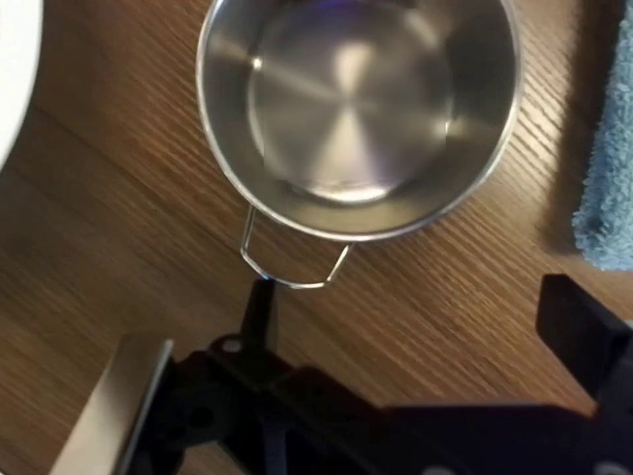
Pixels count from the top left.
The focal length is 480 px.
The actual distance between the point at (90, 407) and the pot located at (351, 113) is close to 0.151 metres.
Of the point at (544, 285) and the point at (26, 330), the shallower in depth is the point at (544, 285).
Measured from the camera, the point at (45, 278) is 0.228 metres away.
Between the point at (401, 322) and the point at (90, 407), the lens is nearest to the point at (90, 407).
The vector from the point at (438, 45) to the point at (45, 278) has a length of 0.202 metres.
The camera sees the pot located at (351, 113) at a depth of 0.204 metres.
